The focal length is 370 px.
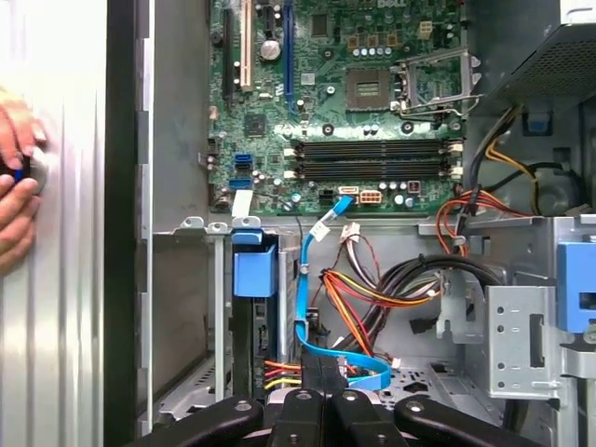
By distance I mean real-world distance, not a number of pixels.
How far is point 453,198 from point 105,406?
296mm

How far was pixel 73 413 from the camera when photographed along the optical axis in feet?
1.318

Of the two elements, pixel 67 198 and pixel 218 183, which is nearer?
pixel 218 183

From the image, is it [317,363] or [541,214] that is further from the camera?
[541,214]

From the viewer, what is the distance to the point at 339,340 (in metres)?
0.296

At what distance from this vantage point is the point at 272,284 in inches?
8.81

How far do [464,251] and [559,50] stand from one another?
16.1 cm

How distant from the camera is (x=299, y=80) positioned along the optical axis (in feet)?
1.181

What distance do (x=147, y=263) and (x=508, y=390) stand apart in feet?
0.703

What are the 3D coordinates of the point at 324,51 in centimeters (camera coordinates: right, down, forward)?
(2.6, -17.2, 35.7)

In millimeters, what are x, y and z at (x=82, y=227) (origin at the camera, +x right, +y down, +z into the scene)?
(-239, -1, 405)

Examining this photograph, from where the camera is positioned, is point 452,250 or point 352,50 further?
point 352,50

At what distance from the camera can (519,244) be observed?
234 millimetres

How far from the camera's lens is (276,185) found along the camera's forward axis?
359mm

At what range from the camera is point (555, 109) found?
13.16 inches

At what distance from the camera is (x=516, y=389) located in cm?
19.6

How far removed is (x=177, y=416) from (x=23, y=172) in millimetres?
327

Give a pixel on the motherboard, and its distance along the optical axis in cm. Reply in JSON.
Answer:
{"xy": [354, 112], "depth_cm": 35.2}
